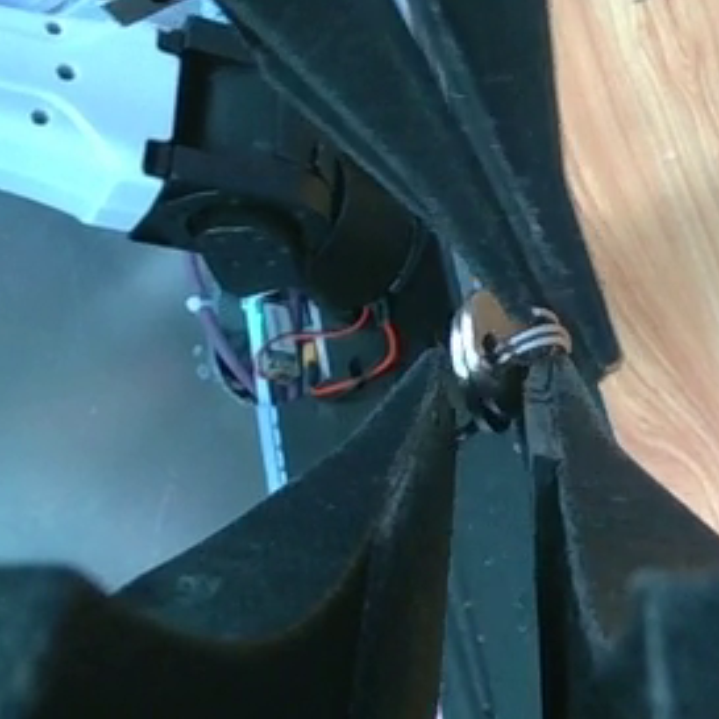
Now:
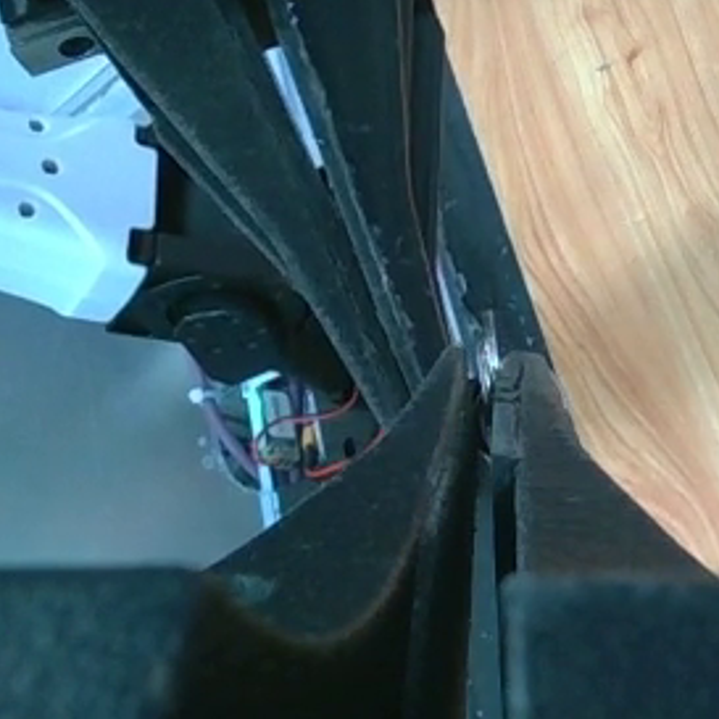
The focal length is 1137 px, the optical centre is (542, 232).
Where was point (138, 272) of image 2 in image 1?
[155, 184]
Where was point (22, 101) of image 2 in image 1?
out of view
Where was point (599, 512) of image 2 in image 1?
on the gripper
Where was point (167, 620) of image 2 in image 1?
on the gripper
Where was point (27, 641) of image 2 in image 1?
on the gripper
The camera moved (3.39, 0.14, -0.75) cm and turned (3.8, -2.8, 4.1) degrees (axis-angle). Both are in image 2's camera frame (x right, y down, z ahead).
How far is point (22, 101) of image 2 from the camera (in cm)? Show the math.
Same point in image 1: out of view, so can't triangulate
Estimated depth ≈ 77.1 cm
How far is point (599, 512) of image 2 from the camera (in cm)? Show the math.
Same point in image 1: it moves with the camera, so can't triangulate
Estimated depth ≈ 9.2 cm
